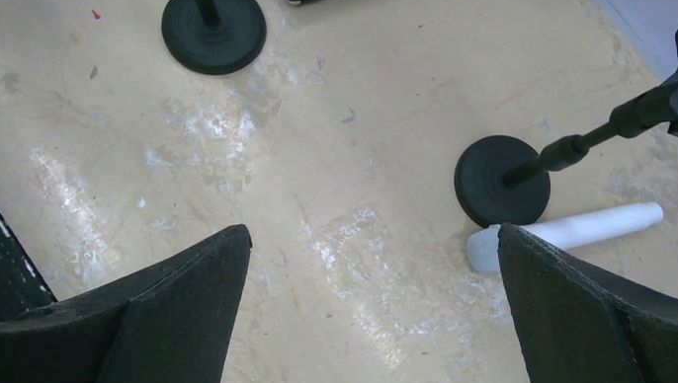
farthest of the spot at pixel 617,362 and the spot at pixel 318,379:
the spot at pixel 318,379
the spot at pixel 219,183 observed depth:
45.4 centimetres
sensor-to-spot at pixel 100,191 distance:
44.5 centimetres
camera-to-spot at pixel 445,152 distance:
47.5 centimetres
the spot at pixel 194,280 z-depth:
10.7 centimetres
